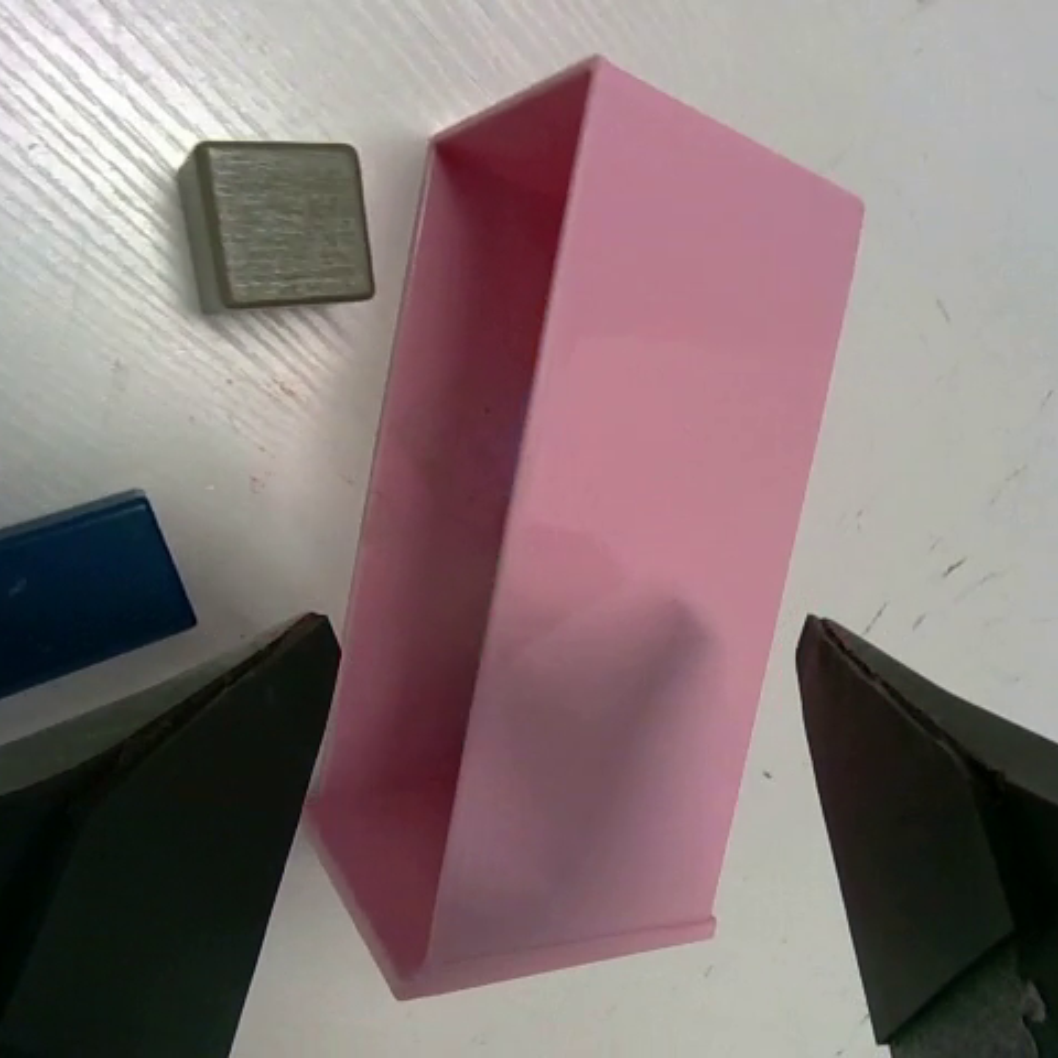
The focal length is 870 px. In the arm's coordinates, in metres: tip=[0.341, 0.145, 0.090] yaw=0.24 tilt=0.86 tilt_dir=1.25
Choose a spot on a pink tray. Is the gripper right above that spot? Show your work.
Pink tray: pixel (624, 508)
Where the gripper would land: (547, 628)
Error right in the picture ≈ 0.015 m
Error up in the picture ≈ 0.020 m
Picture right, in the arm's axes = (cos(yaw), sin(yaw)) = (cos(0.24), sin(0.24)) = (0.971, 0.238)
Picture up, in the arm's axes = (-sin(yaw), cos(yaw)) = (-0.238, 0.971)
Move = error right * picture right + error up * picture up = 0.015 * (0.971, 0.238) + 0.020 * (-0.238, 0.971) = (0.010, 0.023) m
Goal = tip + move = (0.341, 0.145) + (0.010, 0.023) = (0.351, 0.168) m
Distance to move = sqrt(0.010^2 + 0.023^2) = 0.025 m
Lined up (within 0.02 m)? 0.025 >= 0.02, so no
